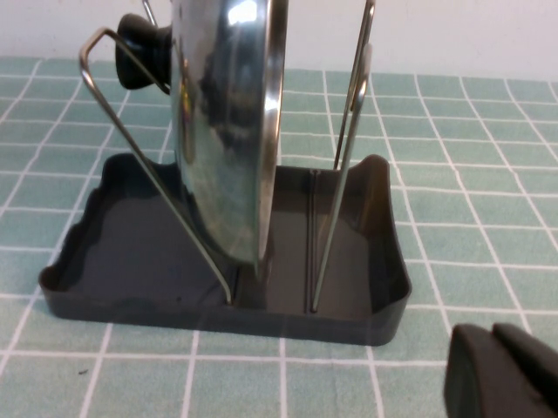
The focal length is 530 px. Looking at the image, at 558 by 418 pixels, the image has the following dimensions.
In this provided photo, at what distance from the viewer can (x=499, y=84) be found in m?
0.714

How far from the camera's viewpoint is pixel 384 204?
0.461 metres

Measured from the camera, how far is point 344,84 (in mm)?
685

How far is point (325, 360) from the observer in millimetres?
370

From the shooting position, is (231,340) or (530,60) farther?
(530,60)

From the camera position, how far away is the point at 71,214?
0.469 m

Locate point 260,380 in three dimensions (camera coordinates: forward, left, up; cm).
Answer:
(35.5, 1.1, -10.8)

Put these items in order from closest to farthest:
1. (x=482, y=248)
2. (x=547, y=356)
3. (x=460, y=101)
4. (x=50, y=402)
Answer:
(x=547, y=356) → (x=50, y=402) → (x=482, y=248) → (x=460, y=101)

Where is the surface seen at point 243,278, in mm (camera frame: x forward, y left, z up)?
(415, 26, -46)

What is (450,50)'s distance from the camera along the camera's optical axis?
706mm

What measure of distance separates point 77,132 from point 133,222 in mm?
157

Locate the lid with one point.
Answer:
(222, 114)

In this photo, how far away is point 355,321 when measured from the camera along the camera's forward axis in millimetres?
361

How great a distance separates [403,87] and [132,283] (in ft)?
1.453

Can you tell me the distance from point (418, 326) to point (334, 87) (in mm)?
376

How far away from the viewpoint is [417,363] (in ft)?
1.230

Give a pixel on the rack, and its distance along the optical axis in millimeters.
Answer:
[132, 262], 432 millimeters

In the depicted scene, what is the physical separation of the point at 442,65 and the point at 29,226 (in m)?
0.552
